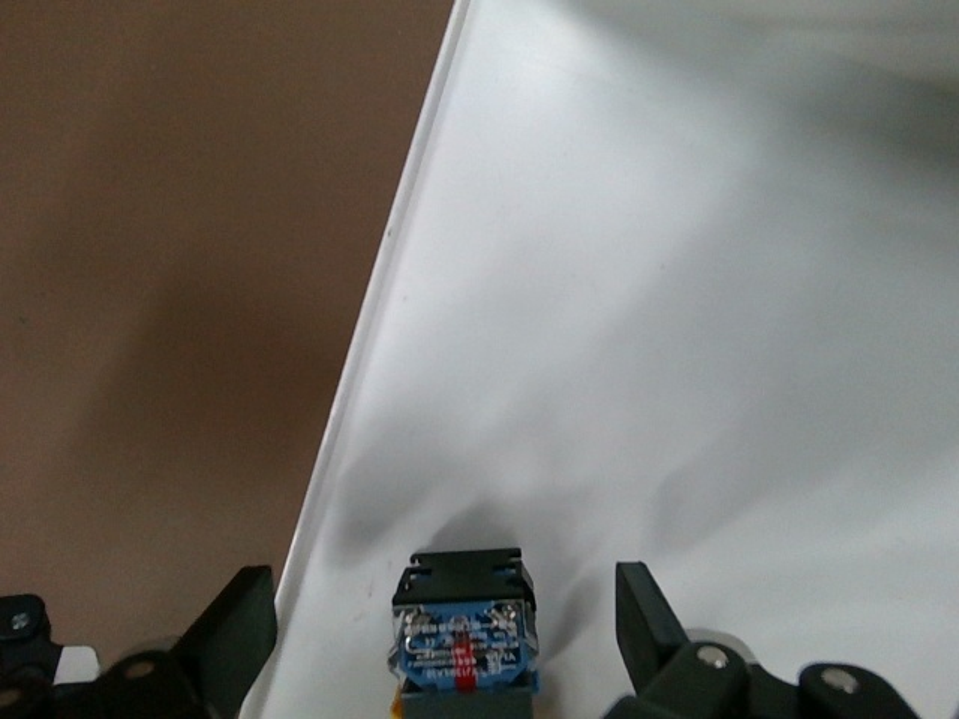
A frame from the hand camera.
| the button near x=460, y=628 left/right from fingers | 3 millimetres to the right |
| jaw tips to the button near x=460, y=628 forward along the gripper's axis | 39 millimetres |
